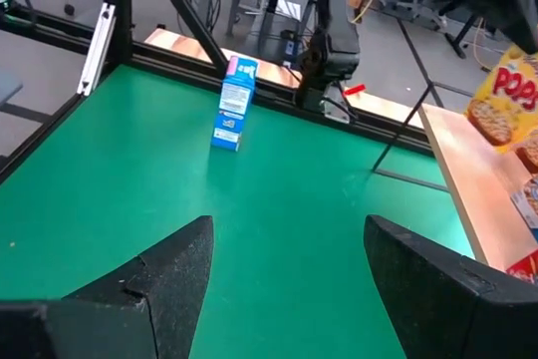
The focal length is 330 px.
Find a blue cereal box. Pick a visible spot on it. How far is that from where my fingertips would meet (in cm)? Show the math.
Where the fingertips would meet: at (296, 233), depth ~ 10.9 cm
Blue cereal box: at (238, 88), depth ~ 43.2 cm
Ahead = object depth - fingertip depth = 43.2 - 10.9 = 32.3 cm
Right of the fingertips ~ -4.6 cm
Down from the fingertips ~ -13.7 cm
Total distance = sqrt(ahead**2 + right**2 + down**2) = sqrt(32.3**2 + (-4.6)**2 + (-13.7)**2) = 35.4 cm
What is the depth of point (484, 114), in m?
0.387
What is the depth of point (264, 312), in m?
0.353
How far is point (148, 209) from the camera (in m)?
0.402
